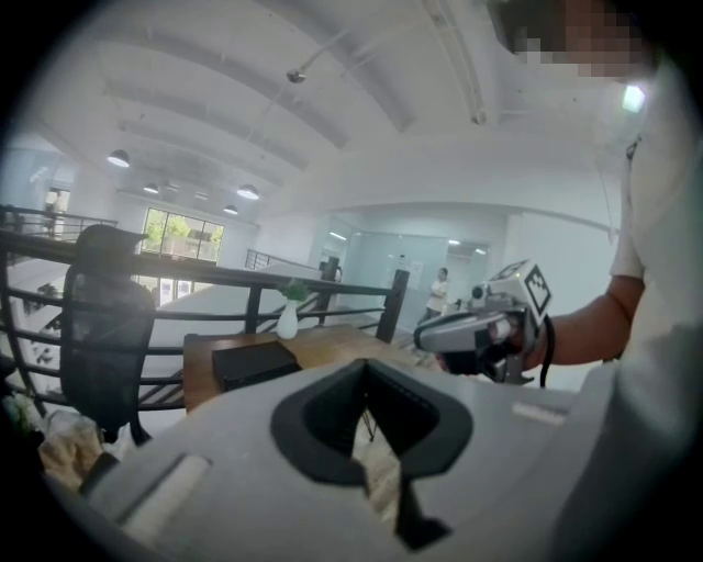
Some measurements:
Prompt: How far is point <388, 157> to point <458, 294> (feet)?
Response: 11.1

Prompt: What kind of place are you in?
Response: An indoor, office-like space with railings

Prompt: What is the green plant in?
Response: The green plant is in a white vase.

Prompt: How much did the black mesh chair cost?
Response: I can't tell what the chair cost from a photo.

